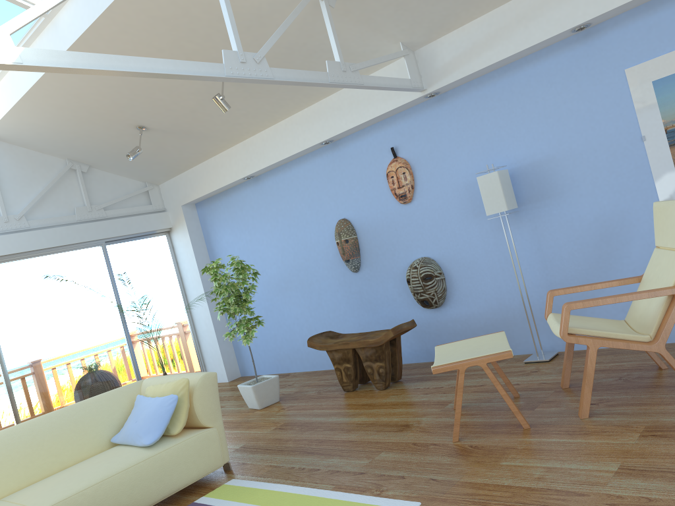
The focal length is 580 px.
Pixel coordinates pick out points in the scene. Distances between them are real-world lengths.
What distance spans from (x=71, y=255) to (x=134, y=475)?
3793 mm

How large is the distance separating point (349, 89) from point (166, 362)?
155 inches

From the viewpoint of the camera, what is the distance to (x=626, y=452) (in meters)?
2.56

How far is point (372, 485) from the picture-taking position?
9.63 feet

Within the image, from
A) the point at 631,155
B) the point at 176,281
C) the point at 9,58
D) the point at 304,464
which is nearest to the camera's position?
the point at 9,58

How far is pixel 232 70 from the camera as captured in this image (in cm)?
319

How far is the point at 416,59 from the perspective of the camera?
15.1 ft

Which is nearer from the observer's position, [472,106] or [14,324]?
[472,106]

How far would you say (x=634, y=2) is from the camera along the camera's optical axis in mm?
3626

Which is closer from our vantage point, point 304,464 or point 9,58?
point 9,58

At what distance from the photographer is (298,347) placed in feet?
21.0

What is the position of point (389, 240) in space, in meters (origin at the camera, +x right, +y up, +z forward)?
(0.47, 0.11, 5.35)

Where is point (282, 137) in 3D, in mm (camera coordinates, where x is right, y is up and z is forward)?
(-539, 1133, 5723)

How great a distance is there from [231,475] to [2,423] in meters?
3.18

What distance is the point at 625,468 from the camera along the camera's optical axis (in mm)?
2432

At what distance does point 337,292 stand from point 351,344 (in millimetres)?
1104

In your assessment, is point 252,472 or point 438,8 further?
point 438,8

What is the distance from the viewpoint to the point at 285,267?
249 inches

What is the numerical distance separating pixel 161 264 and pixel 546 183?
15.5ft

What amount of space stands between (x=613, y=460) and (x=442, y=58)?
309cm

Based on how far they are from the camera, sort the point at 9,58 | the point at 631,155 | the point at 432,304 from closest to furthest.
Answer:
the point at 9,58, the point at 631,155, the point at 432,304

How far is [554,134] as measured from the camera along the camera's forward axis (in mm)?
4218

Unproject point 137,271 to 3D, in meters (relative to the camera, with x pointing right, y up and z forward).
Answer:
(-2.37, -0.21, 6.93)
